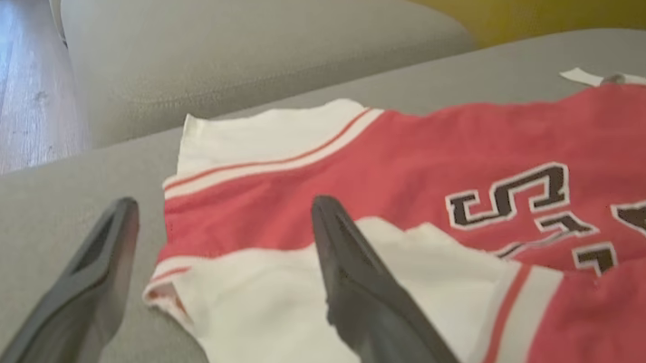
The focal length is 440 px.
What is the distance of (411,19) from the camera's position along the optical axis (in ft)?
2.244

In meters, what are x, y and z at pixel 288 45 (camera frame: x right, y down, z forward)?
(-0.044, -0.177, 0.579)

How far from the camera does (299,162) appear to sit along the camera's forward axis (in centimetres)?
26.8

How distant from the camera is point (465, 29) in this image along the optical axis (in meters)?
0.731

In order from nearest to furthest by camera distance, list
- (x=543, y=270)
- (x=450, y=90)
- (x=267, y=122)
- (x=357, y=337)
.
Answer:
1. (x=357, y=337)
2. (x=543, y=270)
3. (x=267, y=122)
4. (x=450, y=90)

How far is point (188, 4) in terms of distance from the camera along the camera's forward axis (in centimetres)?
70.6

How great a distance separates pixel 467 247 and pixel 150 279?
0.145 metres

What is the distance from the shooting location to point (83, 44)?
2.260 feet

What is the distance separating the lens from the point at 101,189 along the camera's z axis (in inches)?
10.36

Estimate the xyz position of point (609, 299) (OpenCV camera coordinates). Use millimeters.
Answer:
(106, 44, 190)

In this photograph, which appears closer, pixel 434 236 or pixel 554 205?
pixel 434 236

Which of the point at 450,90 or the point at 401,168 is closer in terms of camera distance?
the point at 401,168

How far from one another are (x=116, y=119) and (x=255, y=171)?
32.8 cm

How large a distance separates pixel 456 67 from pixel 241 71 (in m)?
0.238

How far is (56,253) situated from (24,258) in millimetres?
17

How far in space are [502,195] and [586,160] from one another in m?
0.059

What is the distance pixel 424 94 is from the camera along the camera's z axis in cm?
38.6

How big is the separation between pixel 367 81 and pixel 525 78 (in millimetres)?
129

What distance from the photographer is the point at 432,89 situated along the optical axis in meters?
0.398

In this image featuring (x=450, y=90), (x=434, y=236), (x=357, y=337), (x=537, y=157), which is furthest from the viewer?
(x=450, y=90)

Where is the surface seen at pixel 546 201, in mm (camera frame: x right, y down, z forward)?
(110, 10, 248)

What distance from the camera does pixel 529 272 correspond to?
0.622 ft

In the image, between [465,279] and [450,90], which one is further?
[450,90]
